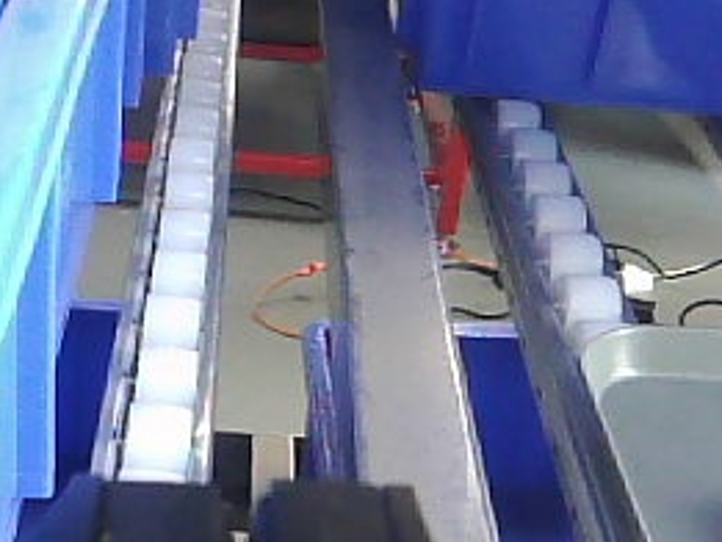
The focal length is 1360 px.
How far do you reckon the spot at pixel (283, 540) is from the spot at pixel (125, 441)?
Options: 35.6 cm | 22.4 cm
35.6 cm
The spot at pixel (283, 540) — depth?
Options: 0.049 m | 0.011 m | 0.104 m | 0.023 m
0.104 m
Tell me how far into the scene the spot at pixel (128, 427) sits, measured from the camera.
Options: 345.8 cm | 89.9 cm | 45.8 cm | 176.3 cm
45.8 cm
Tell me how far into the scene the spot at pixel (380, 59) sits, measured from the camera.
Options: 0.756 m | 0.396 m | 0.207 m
0.756 m
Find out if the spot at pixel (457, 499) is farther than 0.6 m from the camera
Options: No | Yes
No
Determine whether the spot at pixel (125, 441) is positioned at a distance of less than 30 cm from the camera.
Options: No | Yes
No
